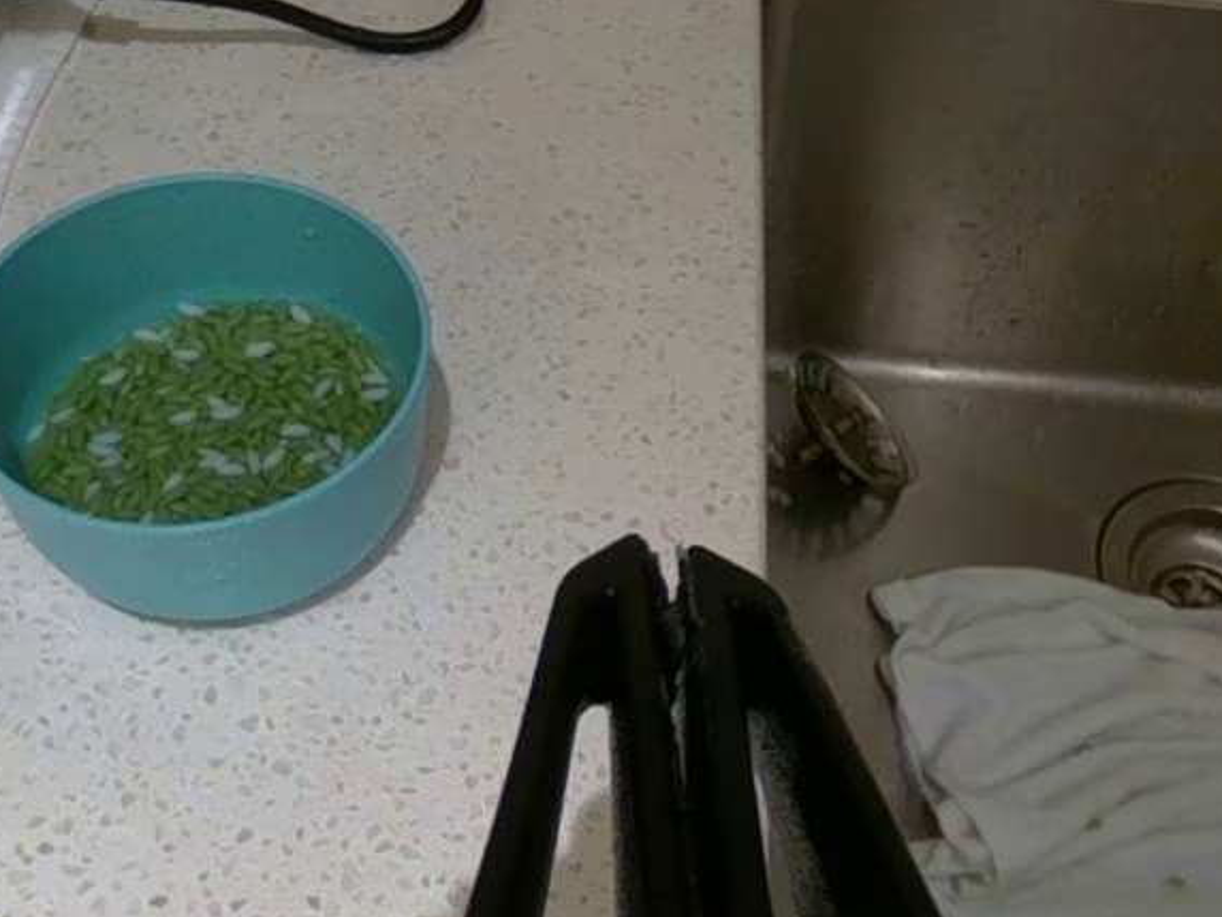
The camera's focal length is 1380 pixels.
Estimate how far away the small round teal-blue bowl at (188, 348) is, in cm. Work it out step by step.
Actual size ≈ 11.4 cm
Opposite edges: (188, 176), (188, 620)
Size in pixels = 620 − 176 = 444 px
Distance from the camera = focal length × actual size ÷ size in pixels = 1380 × 11.4 ÷ 444 = 35.4 cm
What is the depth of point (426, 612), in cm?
35.2
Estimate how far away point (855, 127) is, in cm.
54.9
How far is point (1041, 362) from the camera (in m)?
0.646
